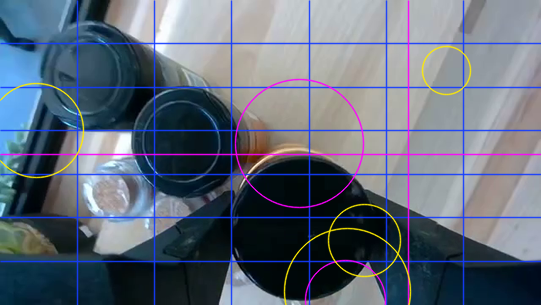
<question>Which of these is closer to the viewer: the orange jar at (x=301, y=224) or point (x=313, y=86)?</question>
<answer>The orange jar at (x=301, y=224)</answer>
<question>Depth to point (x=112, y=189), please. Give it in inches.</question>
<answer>Roughly 6.2 inches</answer>
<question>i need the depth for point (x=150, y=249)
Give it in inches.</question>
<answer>Roughly 2.4 inches</answer>
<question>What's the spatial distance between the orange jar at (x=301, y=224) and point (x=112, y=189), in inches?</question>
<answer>Roughly 5.0 inches</answer>
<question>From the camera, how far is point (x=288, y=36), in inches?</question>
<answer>Roughly 7.9 inches</answer>
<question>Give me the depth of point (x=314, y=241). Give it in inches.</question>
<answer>Roughly 3.3 inches</answer>
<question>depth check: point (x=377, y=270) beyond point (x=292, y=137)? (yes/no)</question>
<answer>No</answer>
